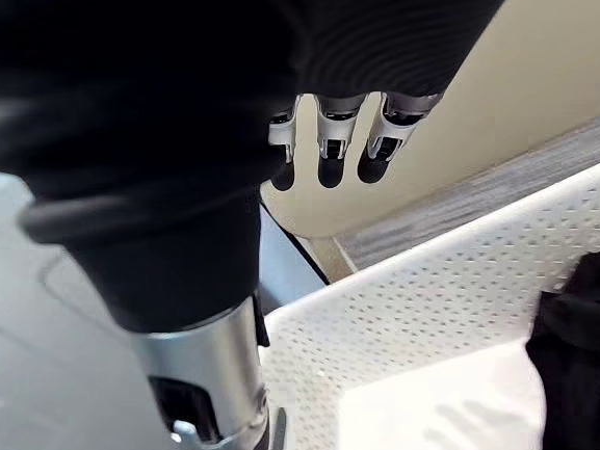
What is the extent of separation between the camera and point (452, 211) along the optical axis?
0.910 feet

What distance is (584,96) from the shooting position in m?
0.224

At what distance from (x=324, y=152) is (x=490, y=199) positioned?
16.1 cm

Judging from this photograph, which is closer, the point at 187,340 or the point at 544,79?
the point at 187,340

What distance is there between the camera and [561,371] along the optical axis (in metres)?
0.172

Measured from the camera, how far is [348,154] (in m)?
0.288

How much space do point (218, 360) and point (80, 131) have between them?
0.047 m

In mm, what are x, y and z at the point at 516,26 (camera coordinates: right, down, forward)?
(150, -138, 232)

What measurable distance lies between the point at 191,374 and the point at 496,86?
280 mm

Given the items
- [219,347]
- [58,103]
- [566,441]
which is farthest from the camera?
[566,441]

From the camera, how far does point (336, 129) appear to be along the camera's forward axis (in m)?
0.173

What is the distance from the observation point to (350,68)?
79 millimetres

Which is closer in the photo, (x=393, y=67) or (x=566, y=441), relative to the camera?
(x=393, y=67)

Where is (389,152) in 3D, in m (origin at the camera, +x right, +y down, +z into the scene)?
(0.044, -0.036, 0.161)

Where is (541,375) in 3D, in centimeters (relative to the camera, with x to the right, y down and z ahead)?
(14.0, 8.7, 18.2)

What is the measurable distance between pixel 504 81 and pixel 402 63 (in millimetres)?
210

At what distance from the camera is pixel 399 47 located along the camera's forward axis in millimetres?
76

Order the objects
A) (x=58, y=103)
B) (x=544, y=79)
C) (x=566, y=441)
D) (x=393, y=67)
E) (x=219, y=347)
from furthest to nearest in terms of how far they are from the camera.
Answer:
(x=544, y=79) → (x=566, y=441) → (x=393, y=67) → (x=219, y=347) → (x=58, y=103)

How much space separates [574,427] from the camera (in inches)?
6.09

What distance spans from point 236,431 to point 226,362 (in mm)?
20

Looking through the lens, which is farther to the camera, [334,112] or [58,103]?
[334,112]

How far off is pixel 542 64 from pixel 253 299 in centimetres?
27.1

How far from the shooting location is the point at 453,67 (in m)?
0.090
